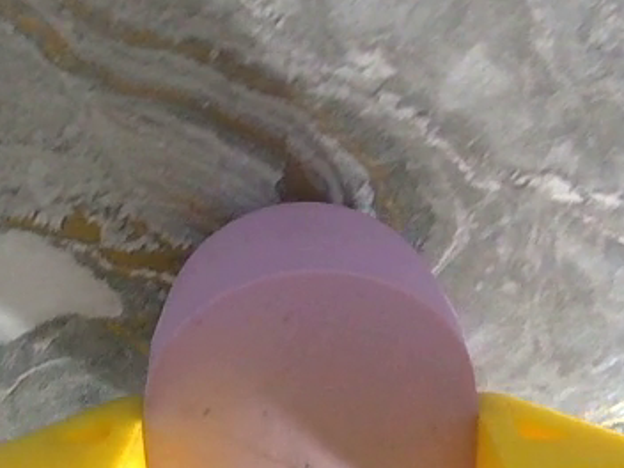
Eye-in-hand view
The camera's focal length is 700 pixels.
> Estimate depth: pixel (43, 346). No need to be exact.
11 cm
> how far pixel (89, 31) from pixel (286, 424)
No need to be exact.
5 cm
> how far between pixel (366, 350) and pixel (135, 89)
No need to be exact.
4 cm
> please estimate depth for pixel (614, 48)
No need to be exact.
9 cm
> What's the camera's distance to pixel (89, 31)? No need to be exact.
9 cm
